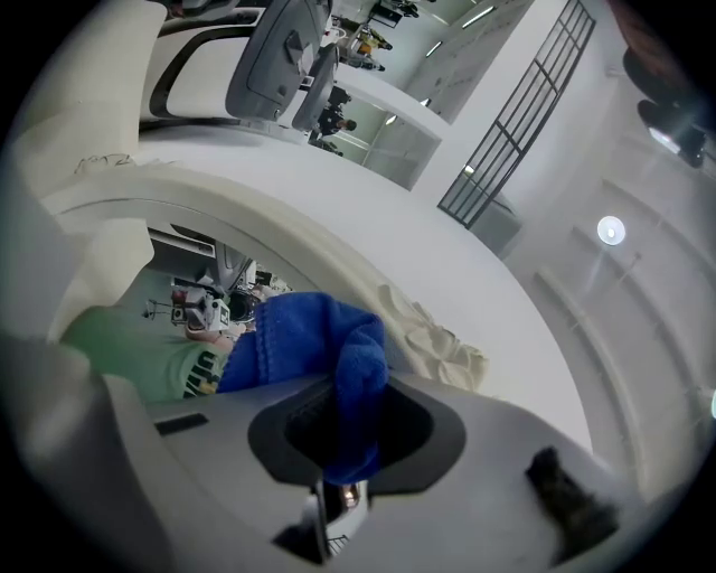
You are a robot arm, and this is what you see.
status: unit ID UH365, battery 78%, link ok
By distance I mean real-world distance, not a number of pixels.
[request] Based on this photo, what's the distance between point (474,376) and point (398,297)? Reply in plain English.
[reply] Estimated: 0.087 m.
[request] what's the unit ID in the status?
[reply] The unit ID is UH365.
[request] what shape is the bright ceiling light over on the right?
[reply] It looks round.
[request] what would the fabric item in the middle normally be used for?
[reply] It's normally used for wiping or drying things.
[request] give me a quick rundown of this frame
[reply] A fisheye wrist view of a gripper with a blue cloth at its opening, a white surface behind it, someone's green sleeve on the left, and an indoor room with ceiling lights in the background.
